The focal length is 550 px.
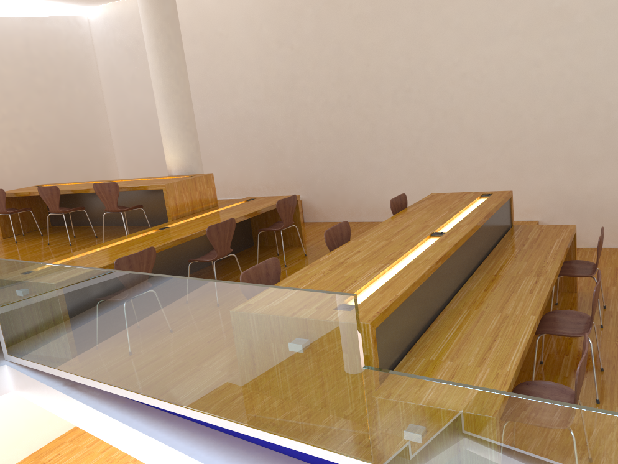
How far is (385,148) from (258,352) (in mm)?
4855

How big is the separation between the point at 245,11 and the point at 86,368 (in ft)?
18.4

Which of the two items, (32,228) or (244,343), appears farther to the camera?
(32,228)

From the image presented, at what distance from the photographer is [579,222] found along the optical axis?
6100 mm

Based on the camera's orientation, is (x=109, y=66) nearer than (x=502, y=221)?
No

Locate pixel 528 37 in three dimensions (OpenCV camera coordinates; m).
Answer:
(2.35, -2.09, 5.91)

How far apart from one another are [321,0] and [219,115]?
2.28m

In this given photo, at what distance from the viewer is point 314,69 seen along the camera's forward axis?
23.9 ft

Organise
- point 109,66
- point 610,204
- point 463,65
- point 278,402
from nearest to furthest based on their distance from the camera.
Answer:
1. point 278,402
2. point 610,204
3. point 463,65
4. point 109,66

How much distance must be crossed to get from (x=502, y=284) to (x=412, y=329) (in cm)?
101

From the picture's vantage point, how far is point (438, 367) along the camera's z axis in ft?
8.39

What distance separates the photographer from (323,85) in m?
7.26

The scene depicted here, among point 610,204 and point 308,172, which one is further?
point 308,172

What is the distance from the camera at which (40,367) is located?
396cm

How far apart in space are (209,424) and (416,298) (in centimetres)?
148

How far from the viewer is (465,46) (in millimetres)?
6256

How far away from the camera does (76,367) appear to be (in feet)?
12.0

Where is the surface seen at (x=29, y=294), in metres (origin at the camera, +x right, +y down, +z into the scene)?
(-1.91, 0.43, 3.79)

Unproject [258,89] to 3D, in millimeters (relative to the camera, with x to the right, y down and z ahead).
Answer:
(-704, -2010, 7776)

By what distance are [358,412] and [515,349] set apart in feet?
2.79

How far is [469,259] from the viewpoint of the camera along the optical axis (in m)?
3.80

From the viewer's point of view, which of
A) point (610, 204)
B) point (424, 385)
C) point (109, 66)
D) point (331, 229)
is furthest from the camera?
point (109, 66)

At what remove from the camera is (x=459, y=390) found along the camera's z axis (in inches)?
81.1
